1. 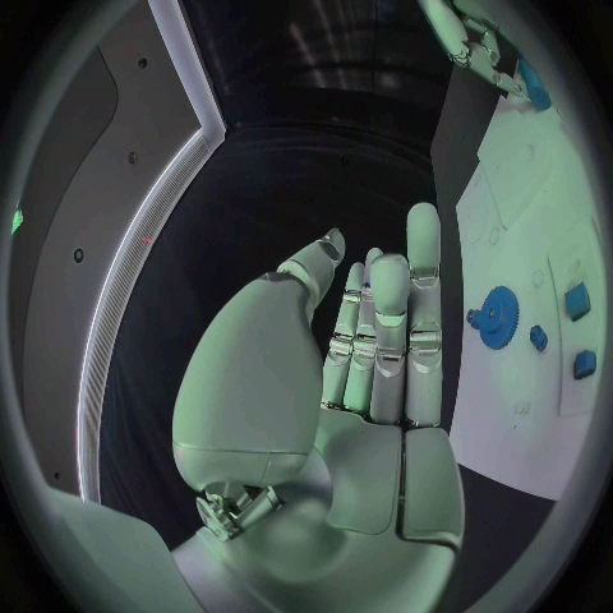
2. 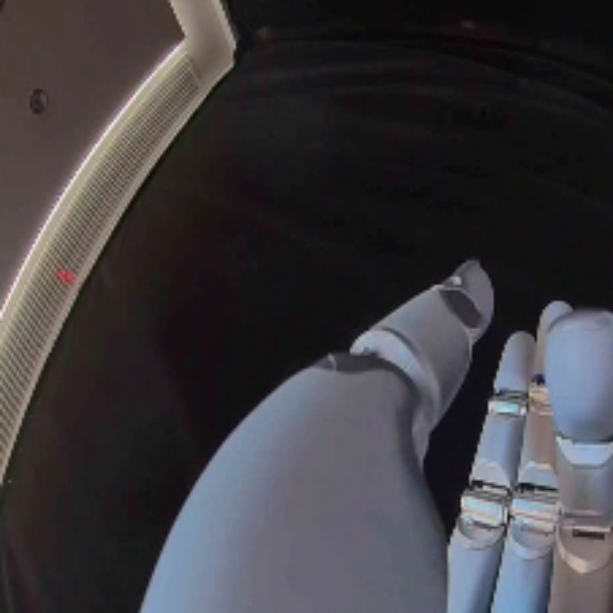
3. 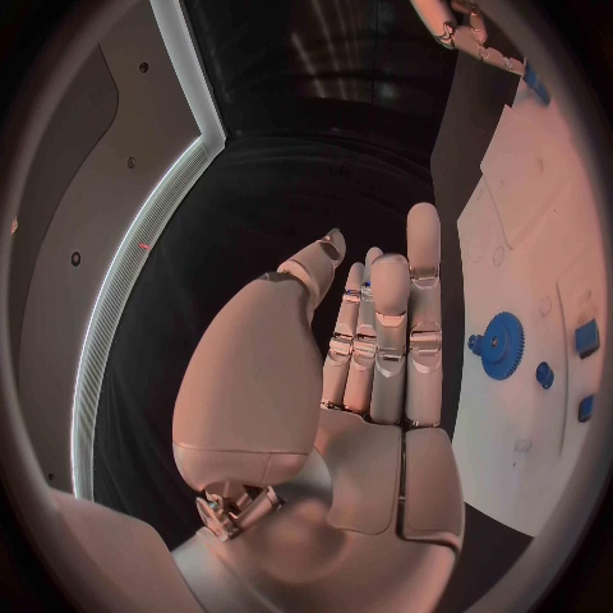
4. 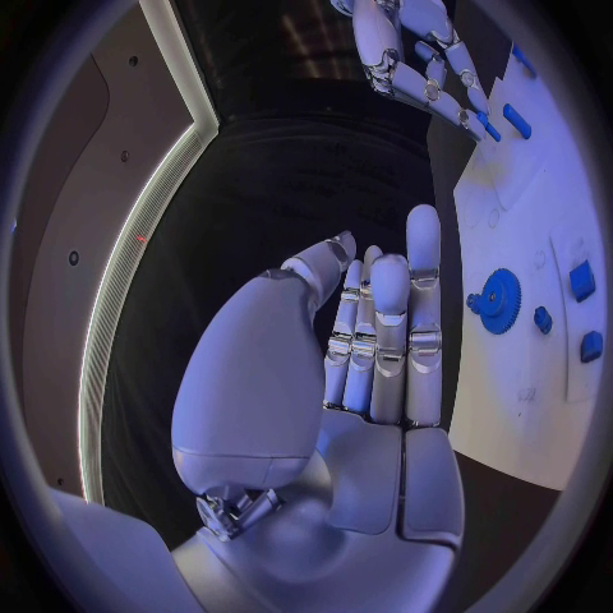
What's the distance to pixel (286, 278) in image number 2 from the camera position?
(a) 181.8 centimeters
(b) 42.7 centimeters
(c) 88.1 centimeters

c

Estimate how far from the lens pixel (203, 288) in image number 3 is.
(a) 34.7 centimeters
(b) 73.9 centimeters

b

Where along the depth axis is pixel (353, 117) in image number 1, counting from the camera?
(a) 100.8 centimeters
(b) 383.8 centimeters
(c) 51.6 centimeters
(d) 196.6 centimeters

a

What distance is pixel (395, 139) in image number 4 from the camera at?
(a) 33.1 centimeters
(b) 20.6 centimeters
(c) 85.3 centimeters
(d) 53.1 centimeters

c

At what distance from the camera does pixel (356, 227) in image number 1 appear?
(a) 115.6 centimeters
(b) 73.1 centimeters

b

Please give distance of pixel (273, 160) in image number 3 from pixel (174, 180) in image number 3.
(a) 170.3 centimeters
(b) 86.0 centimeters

b

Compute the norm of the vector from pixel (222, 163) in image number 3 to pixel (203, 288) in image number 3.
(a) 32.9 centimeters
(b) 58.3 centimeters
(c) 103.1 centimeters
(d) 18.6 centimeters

c

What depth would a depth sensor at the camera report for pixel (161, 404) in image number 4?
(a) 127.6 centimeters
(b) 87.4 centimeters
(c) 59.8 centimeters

c

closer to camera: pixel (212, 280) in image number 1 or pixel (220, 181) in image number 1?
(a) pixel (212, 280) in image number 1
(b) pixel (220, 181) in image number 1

a

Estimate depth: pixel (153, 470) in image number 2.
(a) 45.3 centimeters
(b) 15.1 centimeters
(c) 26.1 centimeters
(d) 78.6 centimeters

d

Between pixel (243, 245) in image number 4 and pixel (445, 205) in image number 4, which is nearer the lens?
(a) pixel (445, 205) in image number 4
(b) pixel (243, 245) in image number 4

a

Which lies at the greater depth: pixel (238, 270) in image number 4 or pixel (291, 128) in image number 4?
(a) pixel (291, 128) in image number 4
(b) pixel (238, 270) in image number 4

a

